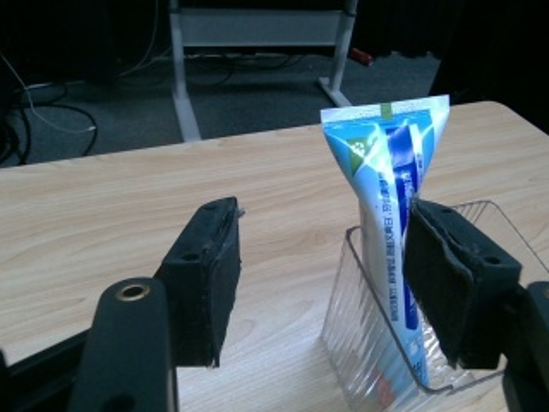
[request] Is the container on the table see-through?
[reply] Yes, the container is made of clear, see-through material.
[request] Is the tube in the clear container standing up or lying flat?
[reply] Standing up
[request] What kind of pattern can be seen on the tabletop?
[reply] The tabletop has a light wood-grain pattern.
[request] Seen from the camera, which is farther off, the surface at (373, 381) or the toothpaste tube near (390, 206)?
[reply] surface at (373, 381)
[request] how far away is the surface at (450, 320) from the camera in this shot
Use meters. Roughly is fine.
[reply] 0.08
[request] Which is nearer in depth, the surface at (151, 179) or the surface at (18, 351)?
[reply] surface at (18, 351)
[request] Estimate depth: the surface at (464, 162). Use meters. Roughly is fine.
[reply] 0.46
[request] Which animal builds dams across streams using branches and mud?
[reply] A beaver
